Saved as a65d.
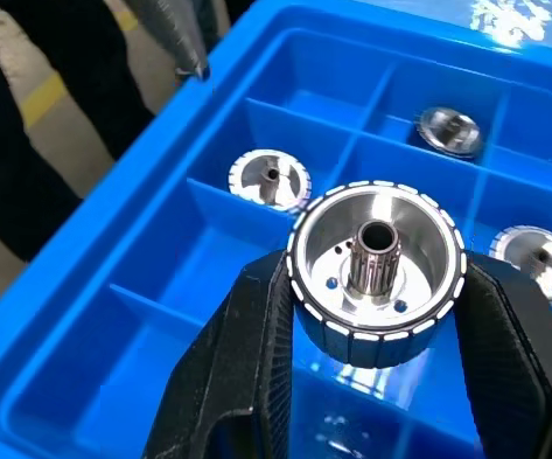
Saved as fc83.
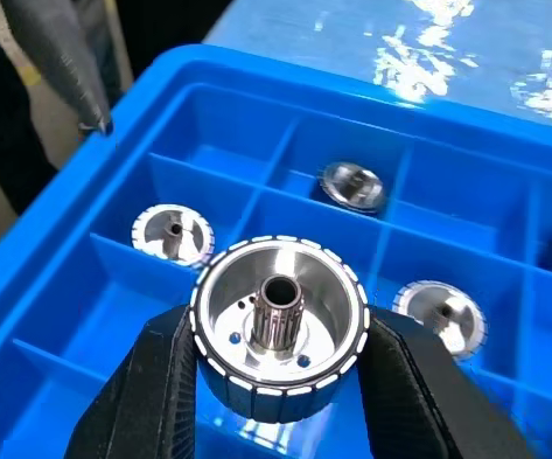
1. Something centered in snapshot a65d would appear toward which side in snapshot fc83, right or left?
left
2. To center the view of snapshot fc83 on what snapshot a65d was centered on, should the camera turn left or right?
left
